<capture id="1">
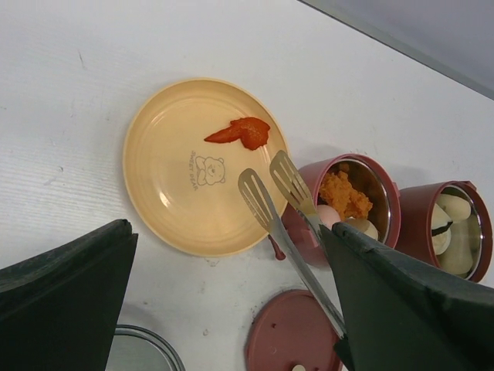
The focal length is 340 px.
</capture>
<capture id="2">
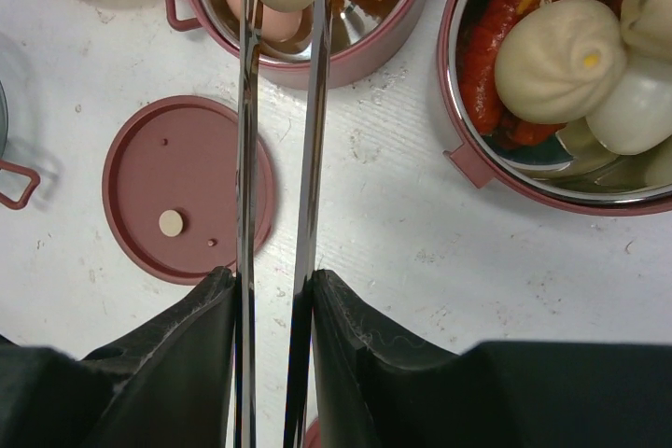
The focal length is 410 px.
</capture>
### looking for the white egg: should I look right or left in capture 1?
right

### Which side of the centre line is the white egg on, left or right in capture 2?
right

